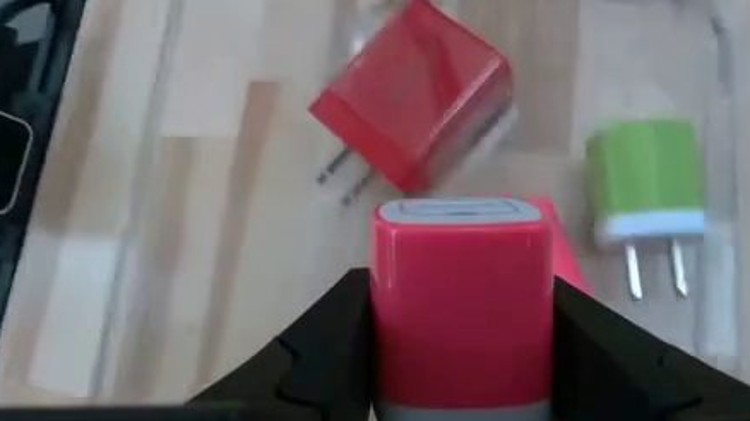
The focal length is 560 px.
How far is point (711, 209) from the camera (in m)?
0.182
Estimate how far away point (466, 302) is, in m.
0.077
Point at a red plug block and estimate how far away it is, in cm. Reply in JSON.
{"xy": [415, 98], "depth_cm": 18.0}
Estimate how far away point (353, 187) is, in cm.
21.3
